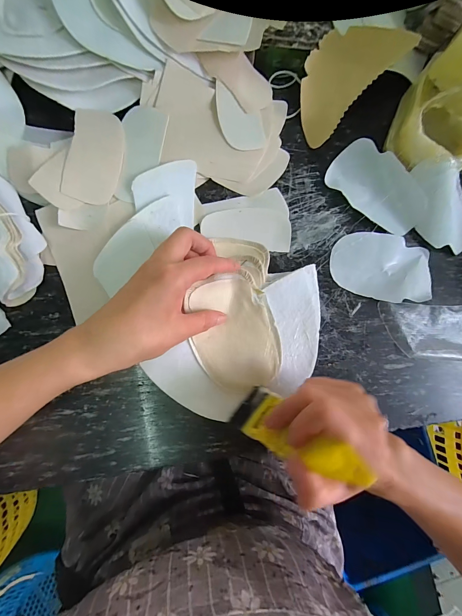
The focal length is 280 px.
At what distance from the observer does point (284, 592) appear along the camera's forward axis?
0.193 m

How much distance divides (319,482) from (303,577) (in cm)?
9.3

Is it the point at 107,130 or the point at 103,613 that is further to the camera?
the point at 107,130

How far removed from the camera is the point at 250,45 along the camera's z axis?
0.864 feet

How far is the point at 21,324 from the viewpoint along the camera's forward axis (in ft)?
0.840

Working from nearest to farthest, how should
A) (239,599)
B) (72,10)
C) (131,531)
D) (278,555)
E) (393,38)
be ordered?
(239,599), (278,555), (72,10), (393,38), (131,531)

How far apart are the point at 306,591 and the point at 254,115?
0.411 m

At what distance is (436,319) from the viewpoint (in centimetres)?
30.7

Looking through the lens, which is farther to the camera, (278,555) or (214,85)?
(214,85)

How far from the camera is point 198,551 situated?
22.9 centimetres

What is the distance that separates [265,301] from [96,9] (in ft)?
0.983

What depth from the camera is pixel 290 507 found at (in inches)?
15.00

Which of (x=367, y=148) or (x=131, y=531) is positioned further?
(x=131, y=531)

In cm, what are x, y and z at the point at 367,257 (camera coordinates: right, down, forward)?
(14.6, -5.4, 30.2)

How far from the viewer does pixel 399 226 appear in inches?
12.04

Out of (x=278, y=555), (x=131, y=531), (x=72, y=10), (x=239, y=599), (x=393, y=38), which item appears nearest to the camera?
(x=239, y=599)

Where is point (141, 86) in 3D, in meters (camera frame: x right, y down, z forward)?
(-0.084, -0.210, 0.266)

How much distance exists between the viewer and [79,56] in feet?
0.832

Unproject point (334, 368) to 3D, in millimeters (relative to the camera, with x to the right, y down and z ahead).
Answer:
(106, 62, 287)

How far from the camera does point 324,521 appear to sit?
397 mm

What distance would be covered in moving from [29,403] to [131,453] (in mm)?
108

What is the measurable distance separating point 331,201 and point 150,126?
7.86 inches

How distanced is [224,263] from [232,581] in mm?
236
